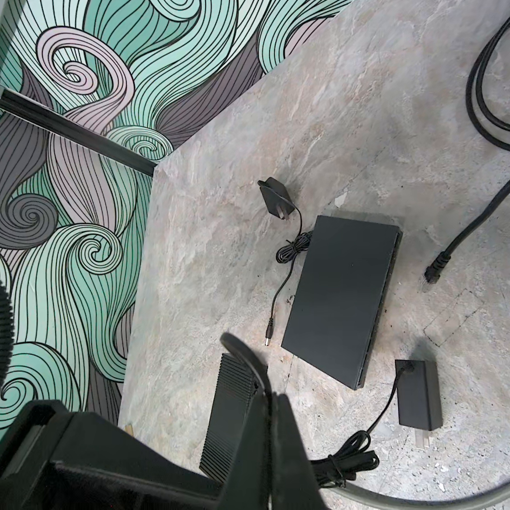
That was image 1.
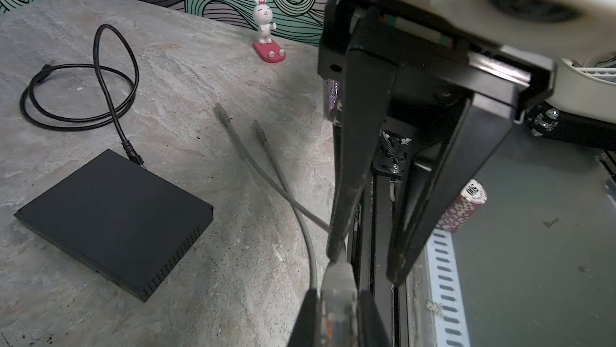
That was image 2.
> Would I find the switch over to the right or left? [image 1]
right
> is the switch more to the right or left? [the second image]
left
